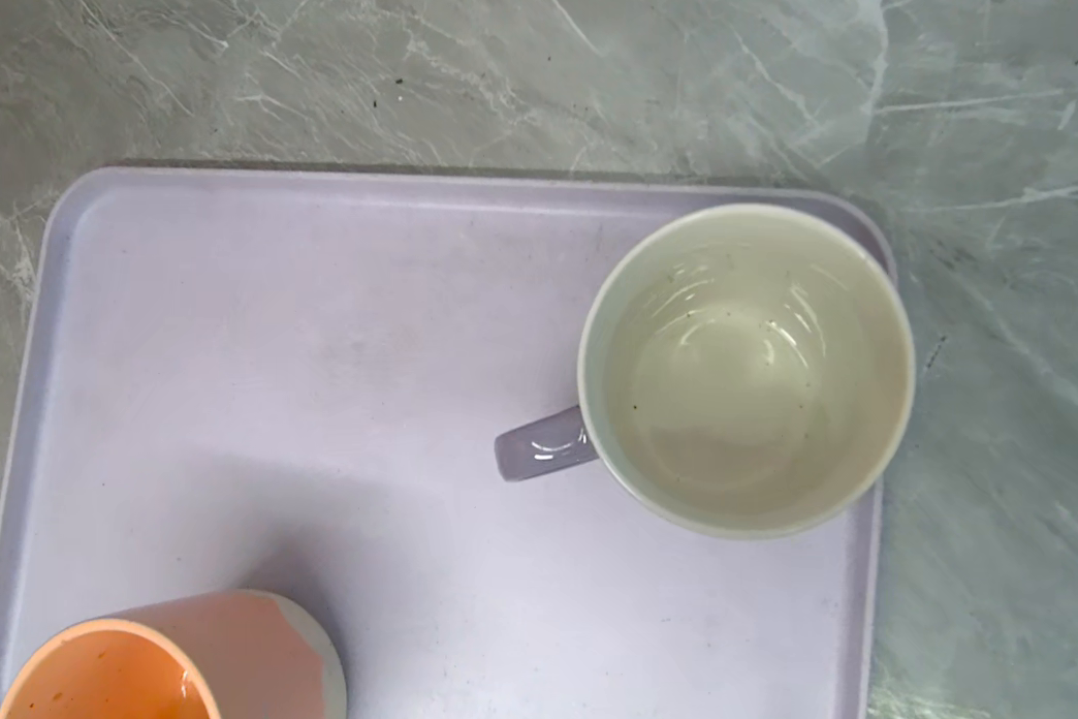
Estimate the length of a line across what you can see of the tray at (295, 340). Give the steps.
True span ~ 38.4 cm
Edge pixels: (7, 463), (870, 606)
Span in the image = sqrt((870 - 7)**2 + (606 - 463)**2) = 875 px
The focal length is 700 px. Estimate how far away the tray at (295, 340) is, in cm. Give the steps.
Distance from the camera = focal length * true span / span in the image = 700 * 38.4 / 875 = 30.7 cm
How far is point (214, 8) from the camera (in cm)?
35.0
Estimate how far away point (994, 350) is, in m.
0.254
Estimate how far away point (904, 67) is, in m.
0.272
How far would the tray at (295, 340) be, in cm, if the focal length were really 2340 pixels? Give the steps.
Distance from the camera = focal length * true span / span in the image = 2340 * 38.4 / 875 = 102.7 cm
